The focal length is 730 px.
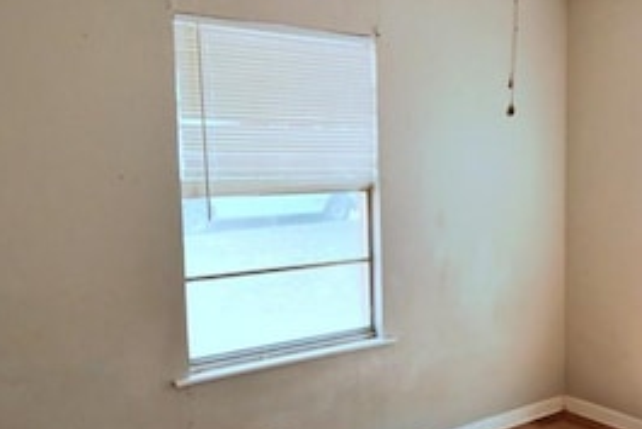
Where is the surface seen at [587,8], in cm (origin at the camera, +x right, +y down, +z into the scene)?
(145, -113, 381)

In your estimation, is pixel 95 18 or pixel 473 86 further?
pixel 473 86

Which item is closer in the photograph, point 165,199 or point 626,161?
point 165,199

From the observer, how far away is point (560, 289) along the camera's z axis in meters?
4.06

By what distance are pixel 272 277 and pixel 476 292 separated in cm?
112

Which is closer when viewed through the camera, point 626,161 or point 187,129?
point 187,129

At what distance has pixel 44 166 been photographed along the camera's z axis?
2813 millimetres

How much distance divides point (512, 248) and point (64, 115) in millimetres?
2222

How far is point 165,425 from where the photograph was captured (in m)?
3.06

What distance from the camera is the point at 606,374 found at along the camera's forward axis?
383cm

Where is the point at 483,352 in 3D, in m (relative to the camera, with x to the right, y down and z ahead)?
(0.88, 0.75, 3.82)

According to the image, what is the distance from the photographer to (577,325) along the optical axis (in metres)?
4.00

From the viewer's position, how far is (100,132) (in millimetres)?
2888

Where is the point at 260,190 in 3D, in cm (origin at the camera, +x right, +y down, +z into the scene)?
(-22, -10, 317)

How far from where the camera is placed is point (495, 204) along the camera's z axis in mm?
3776

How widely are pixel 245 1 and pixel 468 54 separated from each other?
1.15m

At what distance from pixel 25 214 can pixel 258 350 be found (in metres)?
1.04

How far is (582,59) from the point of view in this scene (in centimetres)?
385

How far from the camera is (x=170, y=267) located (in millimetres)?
3029

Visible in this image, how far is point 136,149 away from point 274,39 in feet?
2.36

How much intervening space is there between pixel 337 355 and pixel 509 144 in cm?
144
